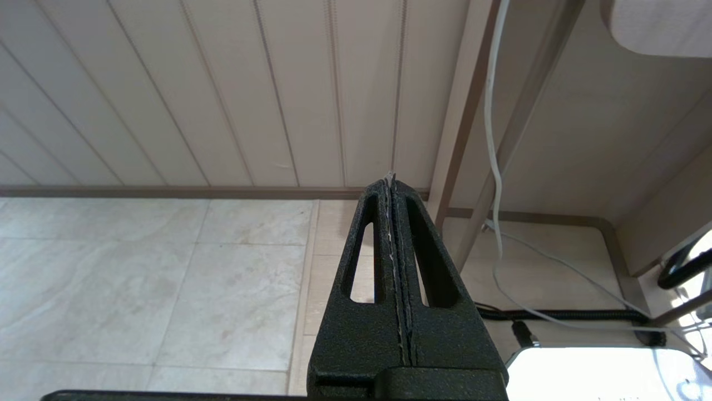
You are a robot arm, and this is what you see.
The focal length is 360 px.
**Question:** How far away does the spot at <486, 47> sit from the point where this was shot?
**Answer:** 525 mm

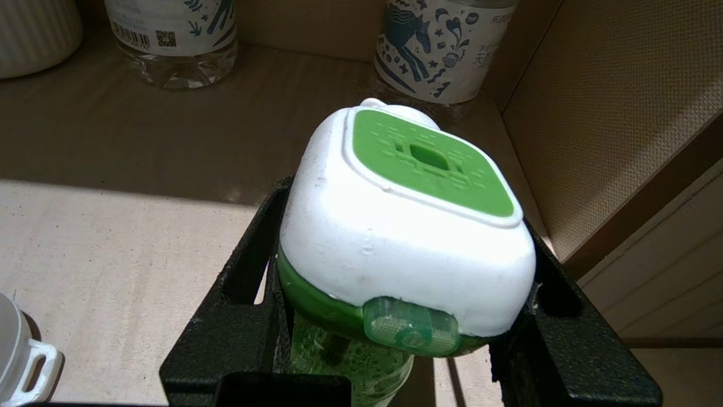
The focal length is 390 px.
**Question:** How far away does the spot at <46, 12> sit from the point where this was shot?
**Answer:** 204 mm

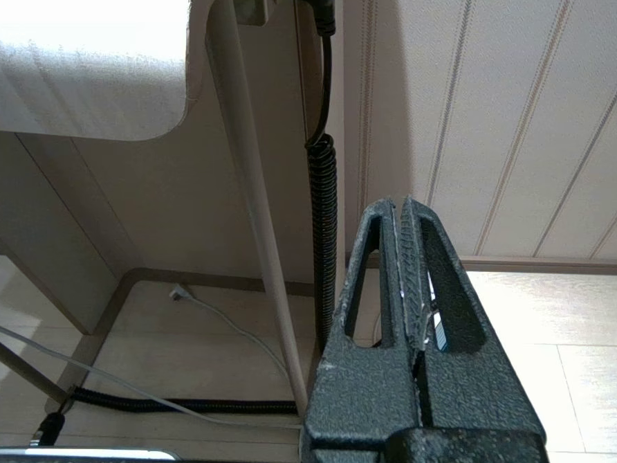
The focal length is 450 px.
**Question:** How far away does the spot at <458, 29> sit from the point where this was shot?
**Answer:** 522 mm

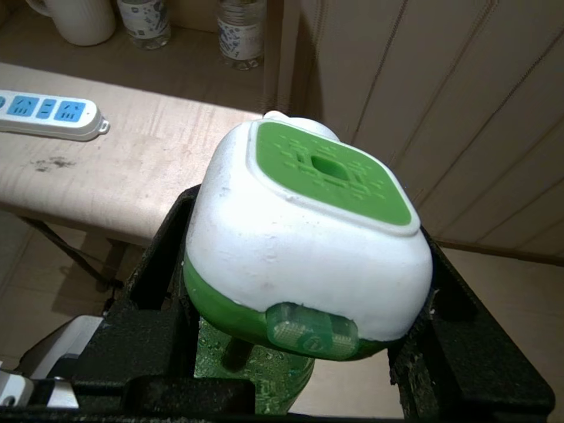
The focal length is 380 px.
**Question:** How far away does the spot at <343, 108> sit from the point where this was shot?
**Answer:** 730 mm

